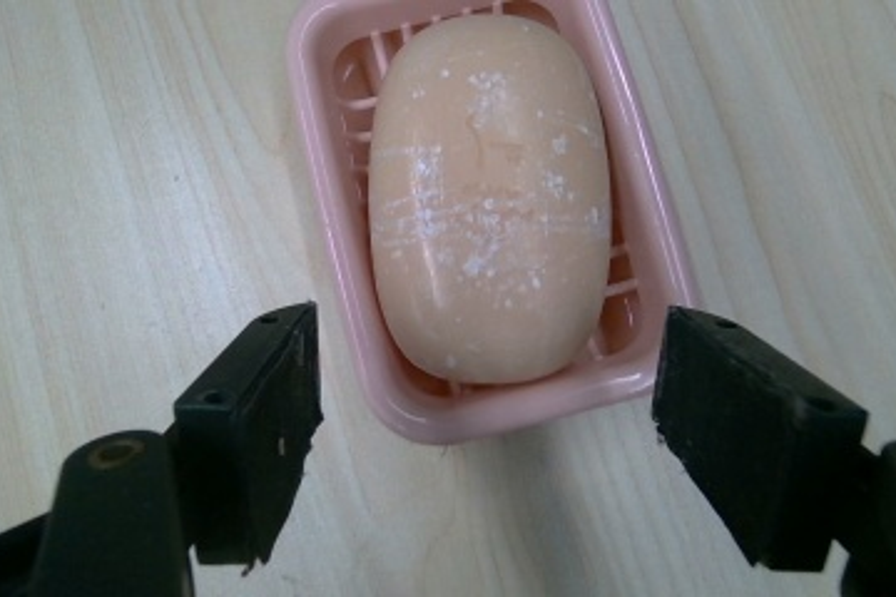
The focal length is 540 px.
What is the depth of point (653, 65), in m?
0.172
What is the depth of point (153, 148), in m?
0.173
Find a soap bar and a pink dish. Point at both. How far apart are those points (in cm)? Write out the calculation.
Soap bar: pixel (489, 152), depth ≈ 12.3 cm
Pink dish: pixel (349, 33), depth ≈ 14.3 cm
Gap in the image plane ≈ 5.1 cm
Depth gap = 14.3 − 12.3 = 2.0 cm
Total distance = √(gap in the image plane² + depth gap²) = √(5.1² + 2.0²) = 5.5 cm
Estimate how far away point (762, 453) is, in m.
0.070
